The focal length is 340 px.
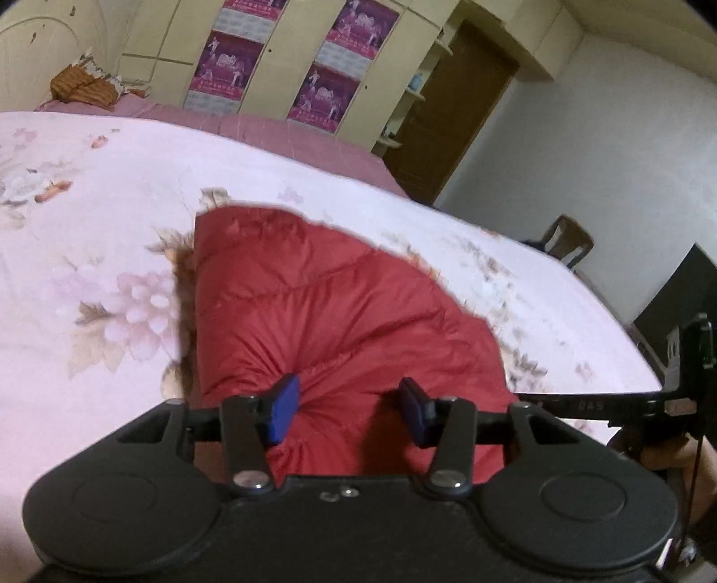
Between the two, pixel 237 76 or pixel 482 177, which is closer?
pixel 237 76

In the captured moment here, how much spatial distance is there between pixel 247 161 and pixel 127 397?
398 millimetres

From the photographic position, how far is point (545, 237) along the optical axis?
2260 mm

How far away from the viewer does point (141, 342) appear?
174mm

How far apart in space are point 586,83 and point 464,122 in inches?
52.01

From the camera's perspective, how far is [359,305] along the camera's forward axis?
0.179 metres

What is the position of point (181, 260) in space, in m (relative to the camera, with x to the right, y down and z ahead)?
(-0.134, -0.037, 0.241)

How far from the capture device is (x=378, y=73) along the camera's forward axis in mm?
1939

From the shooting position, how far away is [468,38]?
211.6 cm

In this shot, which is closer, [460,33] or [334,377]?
[334,377]

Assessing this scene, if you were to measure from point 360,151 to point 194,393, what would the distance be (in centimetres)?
201.5

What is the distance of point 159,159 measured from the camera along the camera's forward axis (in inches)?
13.15

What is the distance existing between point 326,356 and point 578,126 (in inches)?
120.48

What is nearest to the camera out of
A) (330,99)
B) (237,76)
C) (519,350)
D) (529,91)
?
(519,350)

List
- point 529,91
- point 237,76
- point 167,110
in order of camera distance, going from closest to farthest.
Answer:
1. point 167,110
2. point 237,76
3. point 529,91

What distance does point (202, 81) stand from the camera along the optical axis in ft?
5.375

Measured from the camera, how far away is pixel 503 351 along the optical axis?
0.383 m

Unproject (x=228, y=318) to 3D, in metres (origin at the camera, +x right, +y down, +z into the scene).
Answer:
(-0.062, 0.006, 0.163)

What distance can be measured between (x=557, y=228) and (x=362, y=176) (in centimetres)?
167.9

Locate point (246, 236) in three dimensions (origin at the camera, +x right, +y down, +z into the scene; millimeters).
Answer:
(-67, -46, 205)

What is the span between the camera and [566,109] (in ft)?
6.830

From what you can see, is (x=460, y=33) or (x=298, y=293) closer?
(x=298, y=293)

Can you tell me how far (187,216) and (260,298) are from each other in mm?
178
